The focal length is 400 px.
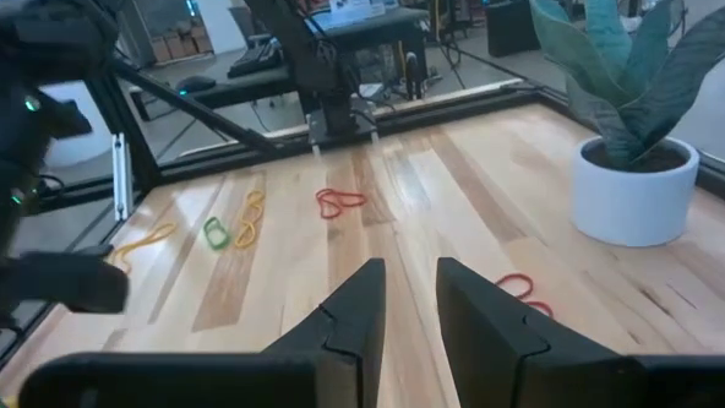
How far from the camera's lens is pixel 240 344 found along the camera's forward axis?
349mm

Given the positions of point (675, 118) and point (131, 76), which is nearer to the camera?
point (675, 118)

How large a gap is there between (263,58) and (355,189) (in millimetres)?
811

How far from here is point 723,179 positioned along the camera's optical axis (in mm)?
386

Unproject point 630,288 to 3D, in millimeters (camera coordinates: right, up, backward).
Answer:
(218, -69, -315)

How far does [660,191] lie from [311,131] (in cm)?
55.8

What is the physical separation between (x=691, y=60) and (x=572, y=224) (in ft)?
0.609

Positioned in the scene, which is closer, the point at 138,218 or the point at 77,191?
the point at 138,218

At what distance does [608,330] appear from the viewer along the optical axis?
28.7 cm

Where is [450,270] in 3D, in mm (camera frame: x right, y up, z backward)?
(22, -16, -98)

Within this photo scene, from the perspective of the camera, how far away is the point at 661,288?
30.8 cm

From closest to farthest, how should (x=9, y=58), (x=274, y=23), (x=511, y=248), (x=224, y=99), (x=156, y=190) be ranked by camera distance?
(x=9, y=58), (x=511, y=248), (x=274, y=23), (x=156, y=190), (x=224, y=99)

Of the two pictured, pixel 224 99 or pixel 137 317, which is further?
pixel 224 99

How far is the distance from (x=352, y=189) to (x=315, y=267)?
17.3 centimetres

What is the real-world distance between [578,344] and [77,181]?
0.897m

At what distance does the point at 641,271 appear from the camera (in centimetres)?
32.8

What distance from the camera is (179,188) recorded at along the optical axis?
2.309 ft

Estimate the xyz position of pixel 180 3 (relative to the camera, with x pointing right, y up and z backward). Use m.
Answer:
(-1.747, 1.933, -3.855)

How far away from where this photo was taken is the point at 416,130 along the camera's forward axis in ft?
2.356

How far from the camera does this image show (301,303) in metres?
0.380

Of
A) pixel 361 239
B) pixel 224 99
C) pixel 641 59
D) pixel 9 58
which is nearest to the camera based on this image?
pixel 9 58

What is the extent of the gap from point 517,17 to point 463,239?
3.934m

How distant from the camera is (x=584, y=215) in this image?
1.251 ft
